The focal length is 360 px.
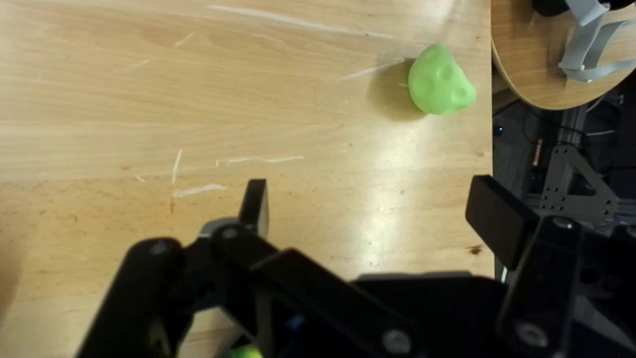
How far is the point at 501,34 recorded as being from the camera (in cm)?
53.5

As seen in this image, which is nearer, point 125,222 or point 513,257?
point 513,257

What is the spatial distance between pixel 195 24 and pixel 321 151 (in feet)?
0.516

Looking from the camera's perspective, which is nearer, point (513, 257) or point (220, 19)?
point (513, 257)

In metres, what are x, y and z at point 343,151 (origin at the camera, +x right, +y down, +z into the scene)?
(0.020, -0.023, 0.339)

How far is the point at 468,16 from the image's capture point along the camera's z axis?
394 millimetres

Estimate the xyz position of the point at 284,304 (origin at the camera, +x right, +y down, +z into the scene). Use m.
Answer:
(-0.009, 0.032, 0.091)

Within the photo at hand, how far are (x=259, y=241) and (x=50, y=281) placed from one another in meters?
0.250

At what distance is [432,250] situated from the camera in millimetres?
359

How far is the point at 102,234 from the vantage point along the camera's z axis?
11.03 inches

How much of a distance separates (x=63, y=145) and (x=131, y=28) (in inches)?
4.34

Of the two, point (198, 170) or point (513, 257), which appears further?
point (198, 170)

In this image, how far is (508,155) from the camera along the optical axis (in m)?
1.427

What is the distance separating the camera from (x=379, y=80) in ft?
1.180

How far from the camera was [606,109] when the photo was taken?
4.780 ft

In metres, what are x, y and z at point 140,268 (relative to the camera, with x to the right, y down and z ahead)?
(-0.048, 0.024, 0.096)

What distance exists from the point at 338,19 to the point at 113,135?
228mm

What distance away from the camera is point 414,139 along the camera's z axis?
36.1 cm

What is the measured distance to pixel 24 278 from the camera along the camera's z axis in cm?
26.5

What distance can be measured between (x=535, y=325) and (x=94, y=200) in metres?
0.302

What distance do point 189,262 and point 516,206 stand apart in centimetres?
11.5

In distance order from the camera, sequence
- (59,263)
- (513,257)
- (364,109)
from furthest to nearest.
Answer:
(364,109) → (59,263) → (513,257)

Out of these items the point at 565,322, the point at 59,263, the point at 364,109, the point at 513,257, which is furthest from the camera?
the point at 364,109
